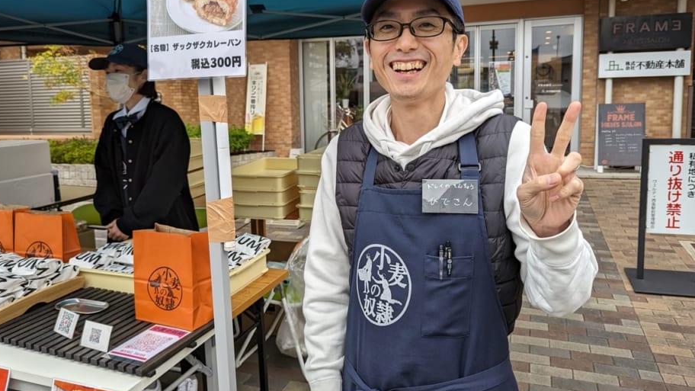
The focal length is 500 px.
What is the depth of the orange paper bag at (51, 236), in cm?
248.6
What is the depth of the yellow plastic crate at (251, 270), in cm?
253.9
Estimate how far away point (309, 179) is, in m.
3.920
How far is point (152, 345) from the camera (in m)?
1.888
